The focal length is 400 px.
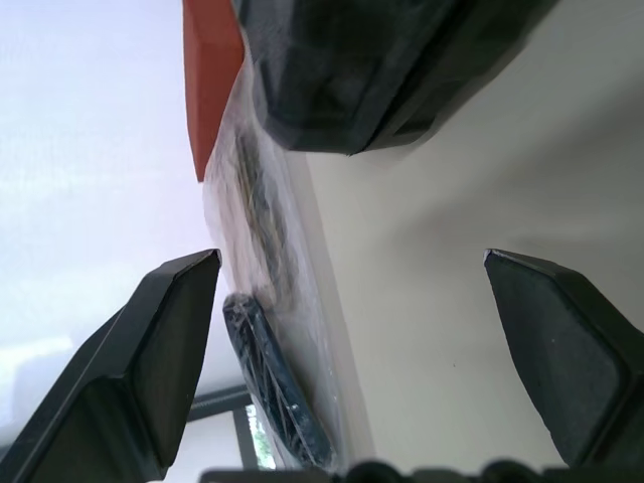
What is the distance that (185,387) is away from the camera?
0.252 ft

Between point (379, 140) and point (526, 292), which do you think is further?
point (379, 140)

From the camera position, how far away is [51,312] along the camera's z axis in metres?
0.73

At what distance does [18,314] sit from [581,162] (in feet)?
2.94

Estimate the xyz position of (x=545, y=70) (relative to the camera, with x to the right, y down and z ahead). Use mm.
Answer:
(53, -41, 94)

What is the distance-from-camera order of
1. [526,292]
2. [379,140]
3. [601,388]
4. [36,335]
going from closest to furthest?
[601,388]
[526,292]
[379,140]
[36,335]

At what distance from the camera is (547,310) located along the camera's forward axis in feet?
0.25

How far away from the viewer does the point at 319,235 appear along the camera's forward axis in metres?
0.25

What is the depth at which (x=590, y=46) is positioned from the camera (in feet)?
0.28

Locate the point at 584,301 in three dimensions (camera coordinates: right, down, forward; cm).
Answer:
(4.7, 1.0, 7.0)

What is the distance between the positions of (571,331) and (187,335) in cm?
7.1

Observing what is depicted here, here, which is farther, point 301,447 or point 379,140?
point 301,447

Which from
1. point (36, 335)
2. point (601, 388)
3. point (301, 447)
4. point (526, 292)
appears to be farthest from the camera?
point (36, 335)

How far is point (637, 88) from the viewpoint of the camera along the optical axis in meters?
0.08

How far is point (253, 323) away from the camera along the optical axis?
0.41 m

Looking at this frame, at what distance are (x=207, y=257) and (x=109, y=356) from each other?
0.04 metres

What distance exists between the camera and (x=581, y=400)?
0.222ft

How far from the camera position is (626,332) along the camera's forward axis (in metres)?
0.06

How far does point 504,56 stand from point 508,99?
1.1 cm

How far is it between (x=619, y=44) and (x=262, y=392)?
0.35 m

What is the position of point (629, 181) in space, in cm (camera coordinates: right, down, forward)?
(6.6, -1.3, 8.4)

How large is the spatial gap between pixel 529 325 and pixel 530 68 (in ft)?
0.20

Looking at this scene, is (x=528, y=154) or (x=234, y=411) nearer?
(x=528, y=154)
